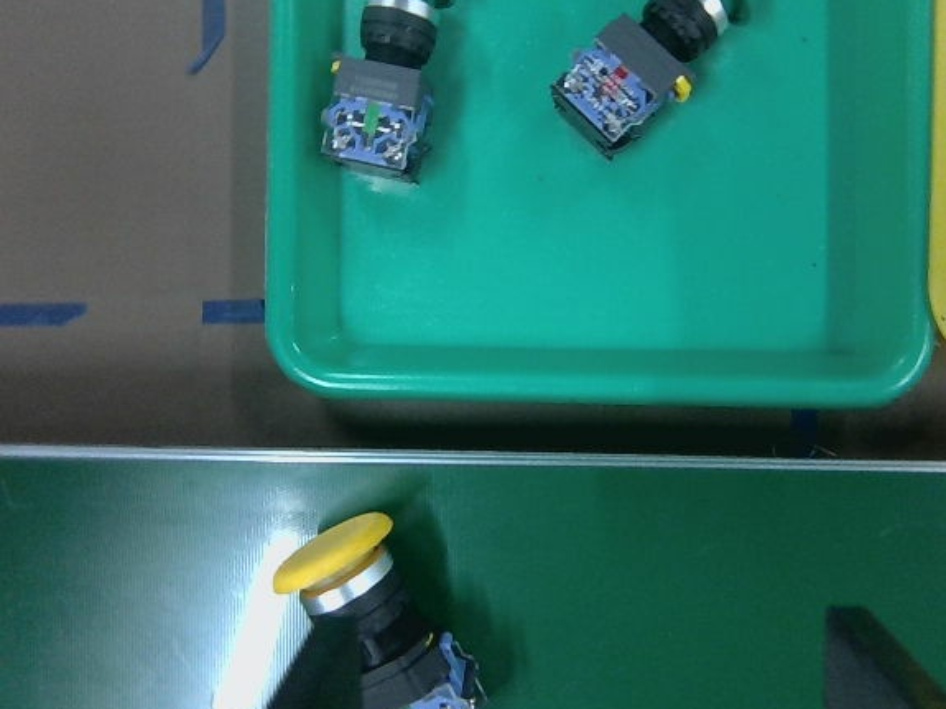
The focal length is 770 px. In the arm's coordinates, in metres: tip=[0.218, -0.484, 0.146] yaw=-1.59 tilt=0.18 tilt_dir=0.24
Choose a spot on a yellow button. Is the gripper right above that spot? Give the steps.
Yellow button: at (346, 545)
Spot straight below the gripper: (580, 547)
Error right in the picture ~ -0.072 m
Error up in the picture ~ 0.005 m
Picture right, in the arm's axes = (cos(yaw), sin(yaw)) = (cos(-1.59), sin(-1.59)) = (-0.019, -1.000)
Picture up, in the arm's axes = (-sin(yaw), cos(yaw)) = (1.000, -0.019)
Move = error right * picture right + error up * picture up = -0.072 * (-0.019, -1.000) + 0.005 * (1.000, -0.019) = (0.006, 0.072) m
Target = tip + move = (0.218, -0.484) + (0.006, 0.072) = (0.224, -0.412) m
Length of the move = sqrt(0.006**2 + 0.072**2) = 0.072 m
Lined up (within 0.02 m)? 0.072 >= 0.02, so no
